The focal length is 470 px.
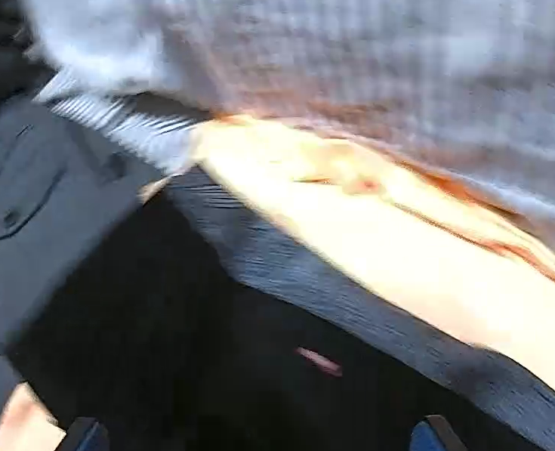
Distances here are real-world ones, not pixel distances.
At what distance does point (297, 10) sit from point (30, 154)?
0.37 metres

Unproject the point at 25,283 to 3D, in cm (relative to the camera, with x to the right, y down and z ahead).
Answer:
(-23.6, 4.8, 39.3)

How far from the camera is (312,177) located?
0.32m

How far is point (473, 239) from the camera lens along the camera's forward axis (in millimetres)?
265

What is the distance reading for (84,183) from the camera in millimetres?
418

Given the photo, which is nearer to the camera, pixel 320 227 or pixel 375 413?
pixel 375 413

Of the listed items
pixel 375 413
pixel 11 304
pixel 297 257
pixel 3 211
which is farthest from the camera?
pixel 3 211

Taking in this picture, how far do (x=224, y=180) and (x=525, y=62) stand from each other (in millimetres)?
233

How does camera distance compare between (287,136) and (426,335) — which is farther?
(287,136)

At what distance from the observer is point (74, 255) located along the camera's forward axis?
1.237 feet

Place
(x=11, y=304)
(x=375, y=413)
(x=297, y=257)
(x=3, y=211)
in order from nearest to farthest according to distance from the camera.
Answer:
(x=375, y=413)
(x=297, y=257)
(x=11, y=304)
(x=3, y=211)

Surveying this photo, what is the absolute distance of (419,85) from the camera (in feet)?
0.72

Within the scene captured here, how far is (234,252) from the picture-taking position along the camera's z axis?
0.961 ft

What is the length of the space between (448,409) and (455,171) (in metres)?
0.13

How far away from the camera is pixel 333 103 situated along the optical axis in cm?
28.1

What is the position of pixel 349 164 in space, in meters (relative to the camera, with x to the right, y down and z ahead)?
(0.047, -0.041, 0.304)

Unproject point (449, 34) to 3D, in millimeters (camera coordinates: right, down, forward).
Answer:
(74, -85, 183)

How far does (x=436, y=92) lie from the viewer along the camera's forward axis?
0.699 ft

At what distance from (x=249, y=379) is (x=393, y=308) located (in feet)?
0.30

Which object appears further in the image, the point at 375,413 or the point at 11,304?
the point at 11,304

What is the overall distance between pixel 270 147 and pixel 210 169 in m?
0.05

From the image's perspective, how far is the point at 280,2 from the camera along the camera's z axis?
0.23 meters

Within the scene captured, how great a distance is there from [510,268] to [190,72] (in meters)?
0.26
